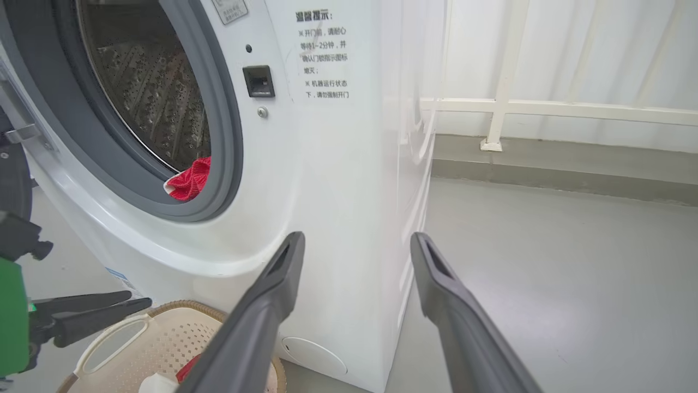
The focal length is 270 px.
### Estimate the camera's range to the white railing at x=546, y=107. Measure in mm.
748 millimeters or so.

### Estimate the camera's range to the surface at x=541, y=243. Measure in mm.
635 millimeters or so.

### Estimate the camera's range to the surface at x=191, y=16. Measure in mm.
181 millimeters or so.

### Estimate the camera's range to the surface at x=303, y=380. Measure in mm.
423 millimeters or so.

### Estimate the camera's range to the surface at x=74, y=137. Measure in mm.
335 millimeters or so.

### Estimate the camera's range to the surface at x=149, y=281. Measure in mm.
463 millimeters or so.

